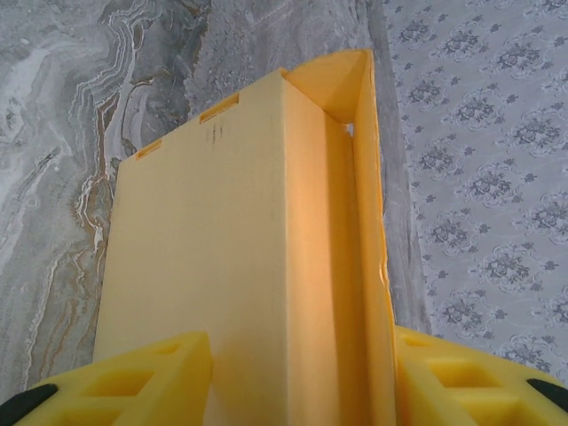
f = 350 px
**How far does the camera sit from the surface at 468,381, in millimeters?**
71 millimeters.

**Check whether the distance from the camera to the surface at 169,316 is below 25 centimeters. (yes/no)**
Yes.

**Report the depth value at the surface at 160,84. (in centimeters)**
18.9 centimeters.

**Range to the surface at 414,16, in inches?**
23.1 inches.

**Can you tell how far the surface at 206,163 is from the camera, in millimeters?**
115 millimeters.

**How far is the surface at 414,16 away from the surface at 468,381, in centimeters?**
66.1 centimeters.

